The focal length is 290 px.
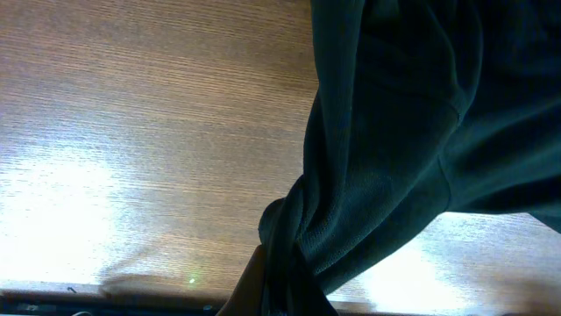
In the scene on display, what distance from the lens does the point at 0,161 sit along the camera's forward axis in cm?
24.9

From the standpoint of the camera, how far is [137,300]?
1.029 feet

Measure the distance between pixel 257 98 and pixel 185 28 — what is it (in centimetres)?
7.6

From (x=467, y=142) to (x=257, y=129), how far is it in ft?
0.603

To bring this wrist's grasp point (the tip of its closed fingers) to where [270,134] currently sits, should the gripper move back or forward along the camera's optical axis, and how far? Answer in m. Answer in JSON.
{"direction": "forward", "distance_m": 0.156}

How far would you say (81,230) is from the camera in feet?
0.912

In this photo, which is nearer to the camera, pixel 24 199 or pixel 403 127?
pixel 403 127

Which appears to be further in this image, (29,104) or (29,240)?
(29,240)

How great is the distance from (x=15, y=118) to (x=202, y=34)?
0.573ft

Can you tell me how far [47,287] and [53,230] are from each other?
0.076 metres

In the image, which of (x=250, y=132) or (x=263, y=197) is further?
(x=263, y=197)

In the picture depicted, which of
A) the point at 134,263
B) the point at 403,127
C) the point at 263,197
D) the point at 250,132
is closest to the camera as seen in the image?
the point at 403,127

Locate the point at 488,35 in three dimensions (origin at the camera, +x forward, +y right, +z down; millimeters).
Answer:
(222, 163, -97)

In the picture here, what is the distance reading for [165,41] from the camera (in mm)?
220

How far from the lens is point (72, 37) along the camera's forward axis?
0.709ft

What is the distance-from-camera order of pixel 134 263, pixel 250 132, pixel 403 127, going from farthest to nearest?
pixel 134 263, pixel 250 132, pixel 403 127

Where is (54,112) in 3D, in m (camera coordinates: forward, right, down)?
(0.236, -0.190, -0.038)

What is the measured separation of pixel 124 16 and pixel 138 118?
7.9 cm

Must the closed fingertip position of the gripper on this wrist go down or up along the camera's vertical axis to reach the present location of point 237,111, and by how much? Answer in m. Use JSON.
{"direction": "up", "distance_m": 0.074}

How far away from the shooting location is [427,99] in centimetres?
22.5

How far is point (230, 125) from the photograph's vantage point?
9.70 inches

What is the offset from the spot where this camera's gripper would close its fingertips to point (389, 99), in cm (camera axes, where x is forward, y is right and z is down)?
(12.8, 8.6, -8.0)

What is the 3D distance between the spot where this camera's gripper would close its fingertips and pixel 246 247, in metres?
0.210

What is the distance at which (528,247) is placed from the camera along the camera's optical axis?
12.28 inches

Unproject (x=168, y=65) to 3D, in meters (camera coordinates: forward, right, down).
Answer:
(0.227, -0.090, -0.075)

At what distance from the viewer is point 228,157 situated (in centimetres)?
25.7

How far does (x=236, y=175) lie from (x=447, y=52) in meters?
0.202
